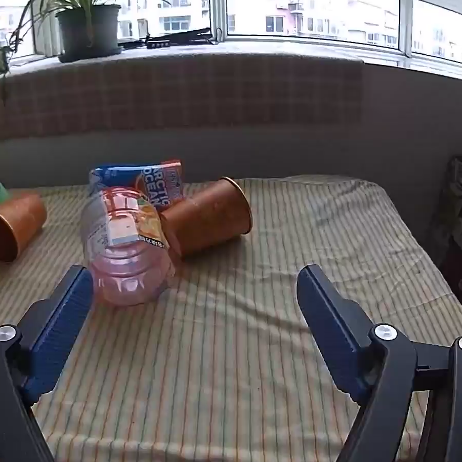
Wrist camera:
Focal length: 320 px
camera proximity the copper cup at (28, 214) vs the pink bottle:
pink bottle
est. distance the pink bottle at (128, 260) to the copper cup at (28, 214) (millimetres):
167
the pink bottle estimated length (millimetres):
113
